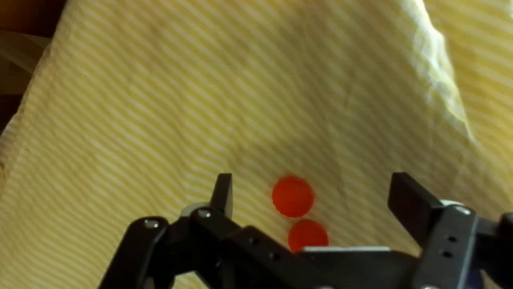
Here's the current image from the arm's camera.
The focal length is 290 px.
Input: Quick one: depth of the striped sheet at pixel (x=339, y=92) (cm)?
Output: 19.2
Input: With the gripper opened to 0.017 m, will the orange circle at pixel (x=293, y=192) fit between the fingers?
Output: no
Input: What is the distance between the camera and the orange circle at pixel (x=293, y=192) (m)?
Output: 0.221
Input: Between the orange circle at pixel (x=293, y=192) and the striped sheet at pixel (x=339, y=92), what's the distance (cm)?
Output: 7.9
